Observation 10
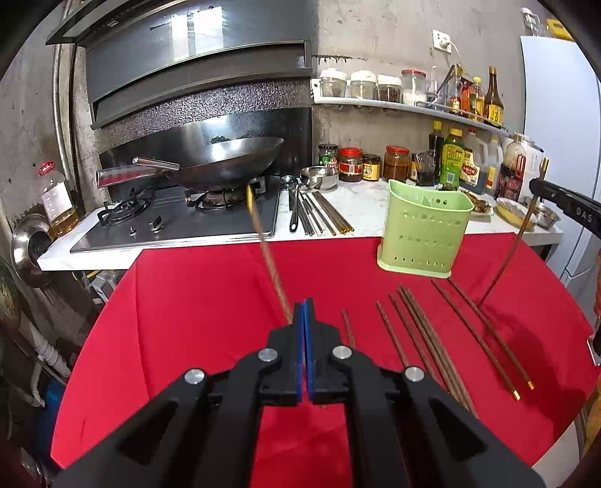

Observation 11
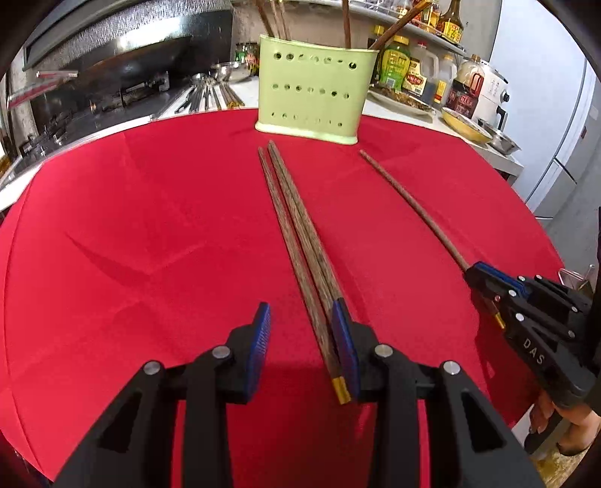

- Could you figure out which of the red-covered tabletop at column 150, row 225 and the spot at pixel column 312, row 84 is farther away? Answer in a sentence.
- When the red-covered tabletop at column 150, row 225 and the spot at pixel column 312, row 84 are compared by camera distance, the farther is the spot at pixel column 312, row 84.
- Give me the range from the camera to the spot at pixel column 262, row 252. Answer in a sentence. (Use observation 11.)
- The scene depth at the spot at pixel column 262, row 252 is 15.8cm.
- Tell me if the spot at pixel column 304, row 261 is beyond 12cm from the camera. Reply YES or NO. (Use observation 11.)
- YES
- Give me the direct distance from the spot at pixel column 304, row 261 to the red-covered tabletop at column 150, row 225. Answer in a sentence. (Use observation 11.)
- distance from the spot at pixel column 304, row 261 to the red-covered tabletop at column 150, row 225 is roughly 12.8cm
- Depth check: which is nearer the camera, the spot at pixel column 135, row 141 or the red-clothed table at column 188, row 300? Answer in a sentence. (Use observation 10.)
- Of the spot at pixel column 135, row 141 and the red-clothed table at column 188, row 300, the shallower in depth is the red-clothed table at column 188, row 300.
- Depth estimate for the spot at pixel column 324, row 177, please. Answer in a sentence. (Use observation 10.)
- The scene depth at the spot at pixel column 324, row 177 is 66.5cm.
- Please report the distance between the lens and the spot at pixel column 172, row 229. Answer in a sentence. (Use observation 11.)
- The spot at pixel column 172, row 229 lies at roughly 16.1cm from the camera.
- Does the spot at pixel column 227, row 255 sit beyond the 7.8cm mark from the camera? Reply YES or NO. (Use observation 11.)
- YES
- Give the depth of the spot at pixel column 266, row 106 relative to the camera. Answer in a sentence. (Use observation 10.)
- The spot at pixel column 266, row 106 sits 65.8cm from the camera.
